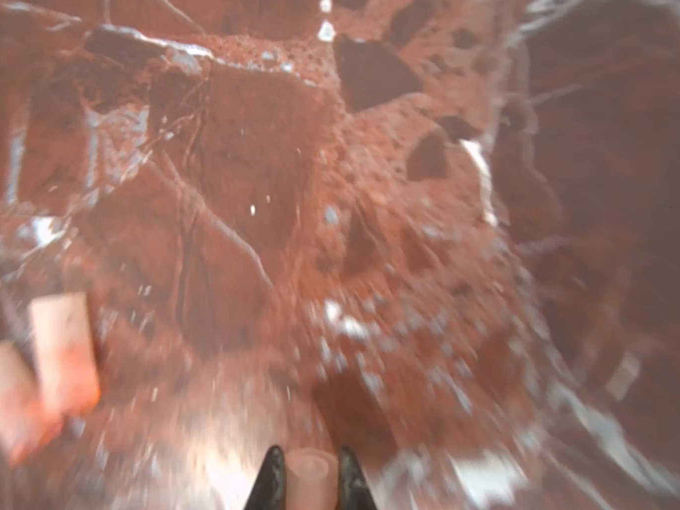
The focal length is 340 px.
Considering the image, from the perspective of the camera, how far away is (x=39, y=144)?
0.379ft

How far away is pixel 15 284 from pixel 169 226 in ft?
0.205

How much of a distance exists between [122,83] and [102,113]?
0.013m

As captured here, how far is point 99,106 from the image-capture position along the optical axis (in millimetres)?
117

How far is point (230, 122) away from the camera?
117 mm

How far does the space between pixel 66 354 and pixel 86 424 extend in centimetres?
2.8

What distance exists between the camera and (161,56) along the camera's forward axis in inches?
4.65

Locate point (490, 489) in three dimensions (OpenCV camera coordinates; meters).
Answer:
(0.048, 0.072, 0.112)

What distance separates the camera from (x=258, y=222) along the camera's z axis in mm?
115

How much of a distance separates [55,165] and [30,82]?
32mm

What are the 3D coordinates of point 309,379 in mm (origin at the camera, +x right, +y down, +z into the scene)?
(-11, 40, 113)

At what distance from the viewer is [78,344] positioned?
0.343 feet

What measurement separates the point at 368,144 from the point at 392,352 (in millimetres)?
66

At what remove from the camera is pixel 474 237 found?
4.59 inches

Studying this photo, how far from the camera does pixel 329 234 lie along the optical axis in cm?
11.6

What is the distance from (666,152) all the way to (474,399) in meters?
0.095

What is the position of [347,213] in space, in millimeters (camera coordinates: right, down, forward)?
(2, -13, 116)

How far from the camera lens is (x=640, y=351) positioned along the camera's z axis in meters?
0.116
